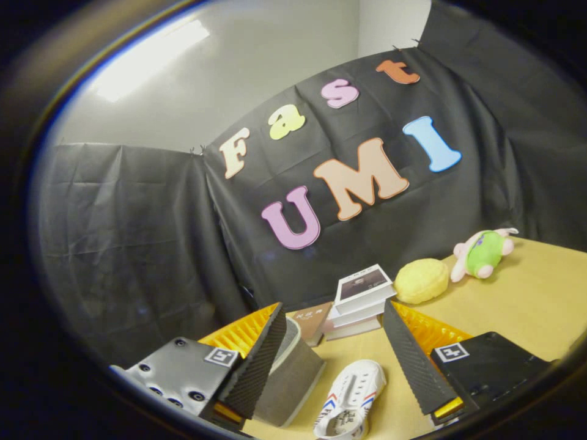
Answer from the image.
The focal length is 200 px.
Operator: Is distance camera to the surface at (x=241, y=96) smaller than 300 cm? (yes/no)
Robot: Yes.
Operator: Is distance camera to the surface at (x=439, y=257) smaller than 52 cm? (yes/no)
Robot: No.
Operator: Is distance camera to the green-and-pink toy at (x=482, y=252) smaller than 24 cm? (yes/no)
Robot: No.
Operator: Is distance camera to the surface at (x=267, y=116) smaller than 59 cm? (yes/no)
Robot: No.
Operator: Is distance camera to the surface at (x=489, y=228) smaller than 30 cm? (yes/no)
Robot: No.
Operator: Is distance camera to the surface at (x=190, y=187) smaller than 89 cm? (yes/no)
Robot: No.
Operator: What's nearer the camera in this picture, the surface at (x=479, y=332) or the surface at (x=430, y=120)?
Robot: The surface at (x=479, y=332).
